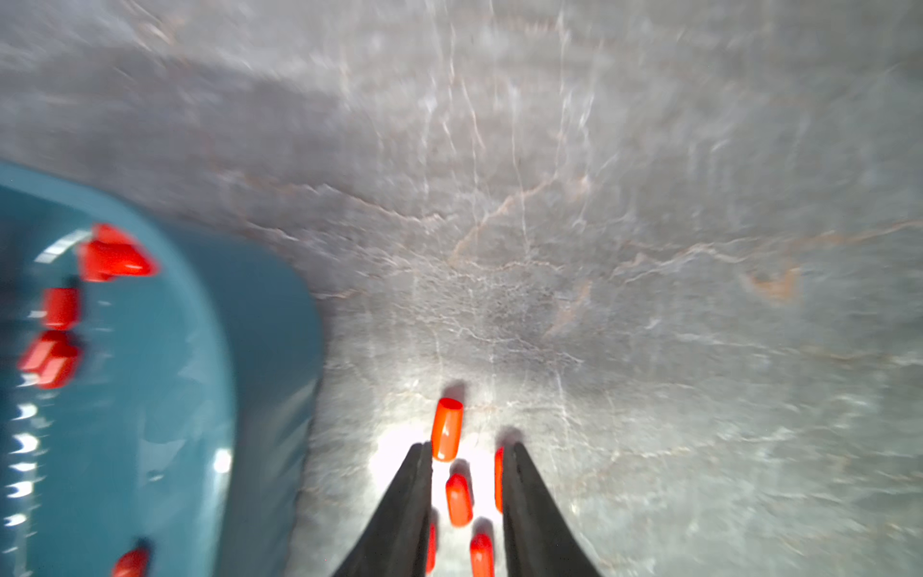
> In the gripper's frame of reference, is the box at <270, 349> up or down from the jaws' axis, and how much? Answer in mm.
29 up
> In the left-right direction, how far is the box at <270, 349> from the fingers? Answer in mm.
57 to the left
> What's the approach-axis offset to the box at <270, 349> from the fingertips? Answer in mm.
14
